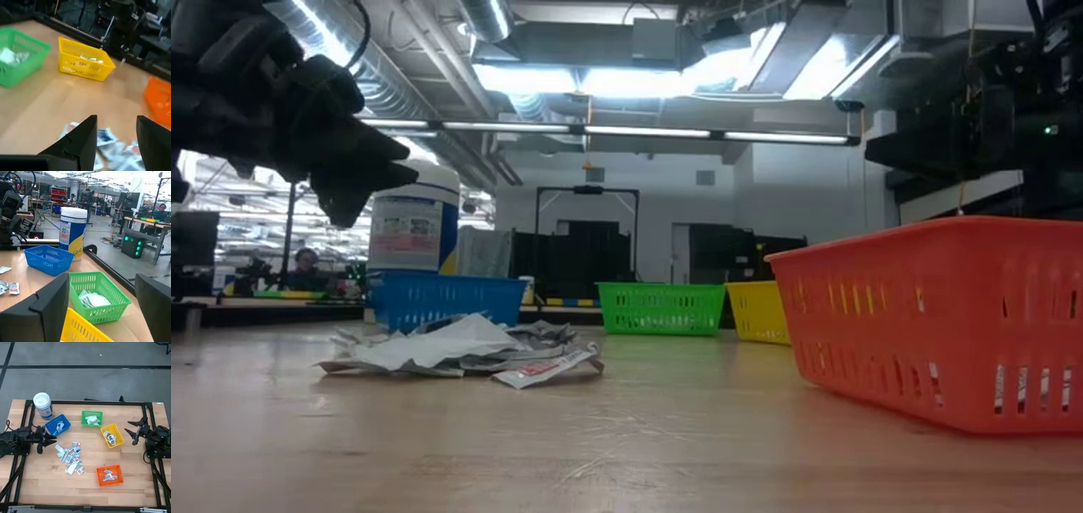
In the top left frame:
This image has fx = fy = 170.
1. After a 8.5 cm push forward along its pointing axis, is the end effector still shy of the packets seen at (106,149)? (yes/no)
yes
